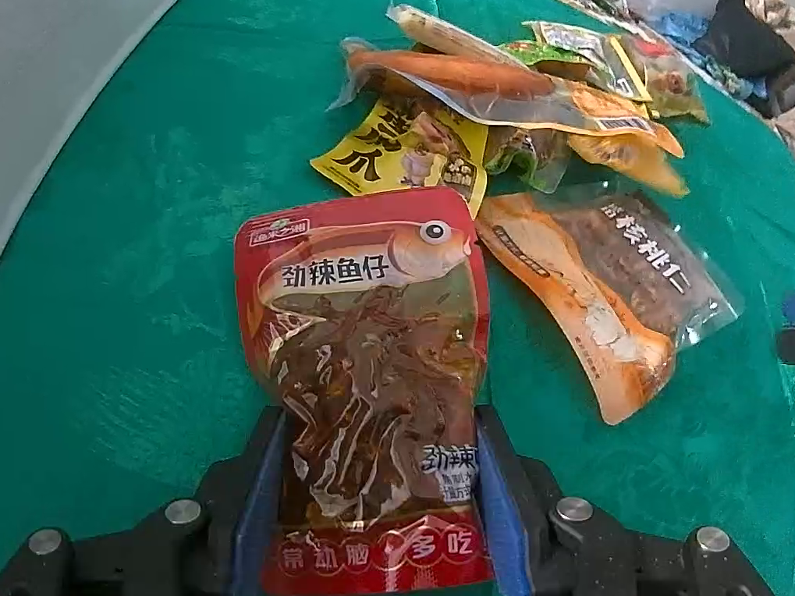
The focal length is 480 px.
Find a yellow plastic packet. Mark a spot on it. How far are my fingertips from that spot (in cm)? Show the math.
Where the fingertips would meet: pixel (372, 420), depth ≈ 13.1 cm
Yellow plastic packet: pixel (410, 145), depth ≈ 19.9 cm
Ahead = object depth − fingertip depth = 19.9 − 13.1 = 6.8 cm
Right of the fingertips ≈ 1.6 cm
Down from the fingertips ≈ -9.9 cm
Total distance = √(ahead² + right² + down²) = √(6.8² + 1.6² + (-9.9)²) = 12.1 cm
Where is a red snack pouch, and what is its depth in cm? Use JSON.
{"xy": [363, 299], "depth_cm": 11.5}
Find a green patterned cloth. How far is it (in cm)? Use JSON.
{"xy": [98, 384], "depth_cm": 11.8}
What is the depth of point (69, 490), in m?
0.100
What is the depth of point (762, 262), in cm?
27.4
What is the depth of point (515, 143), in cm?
20.6
